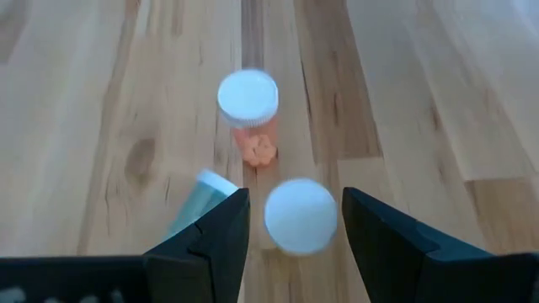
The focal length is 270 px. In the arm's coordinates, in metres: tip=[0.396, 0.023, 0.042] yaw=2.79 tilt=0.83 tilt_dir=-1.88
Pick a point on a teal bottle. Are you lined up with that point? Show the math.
Teal bottle: at (198, 206)
Spot straight below the gripper: (297, 223)
Error right in the image ≈ -0.052 m
Error up in the image ≈ 0.006 m
Image right, in the arm's axes = (cos(yaw), sin(yaw)) = (cos(2.79), sin(2.79)) = (-0.939, 0.344)
Image up, in the arm's axes = (-sin(yaw), cos(yaw)) = (-0.344, -0.939)
Move = error right · image right + error up · image up = -0.052 · (-0.939, 0.344) + 0.006 · (-0.344, -0.939) = (0.047, -0.024) m
New position = tip + move = (0.396, 0.023) + (0.047, -0.024) = (0.443, -0.001) m
Length of the move = √(0.047² + (-0.024)²) = 0.053 m
Lined up (within 0.02 m)? 0.053 ≥ 0.02, so no
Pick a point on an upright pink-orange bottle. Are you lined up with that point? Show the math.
Upright pink-orange bottle: at (248, 97)
Spot straight below the gripper: (297, 223)
Error right in the image ≈ -0.020 m
Error up in the image ≈ 0.038 m
Image right, in the arm's axes = (cos(yaw), sin(yaw)) = (cos(2.79), sin(2.79)) = (-0.939, 0.344)
Image up, in the arm's axes = (-sin(yaw), cos(yaw)) = (-0.344, -0.939)
Move = error right · image right + error up · image up = -0.020 · (-0.939, 0.344) + 0.038 · (-0.344, -0.939) = (0.006, -0.043) m
New position = tip + move = (0.396, 0.023) + (0.006, -0.043) = (0.402, -0.020) m
Length of the move = √(0.006² + (-0.043)²) = 0.043 m
Lined up (within 0.02 m)? 0.043 ≥ 0.02, so no
